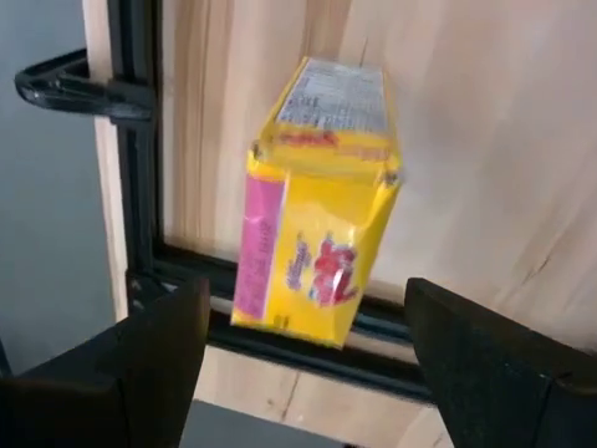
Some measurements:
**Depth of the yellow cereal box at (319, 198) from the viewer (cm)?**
10.8 cm

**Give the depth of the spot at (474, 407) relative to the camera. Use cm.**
7.8 cm

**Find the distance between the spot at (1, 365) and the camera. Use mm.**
2086 mm

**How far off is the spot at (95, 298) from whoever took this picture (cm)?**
163.8 cm

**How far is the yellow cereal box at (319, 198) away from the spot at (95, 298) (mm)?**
1784 mm

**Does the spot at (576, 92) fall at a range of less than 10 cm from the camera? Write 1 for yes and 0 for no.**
0

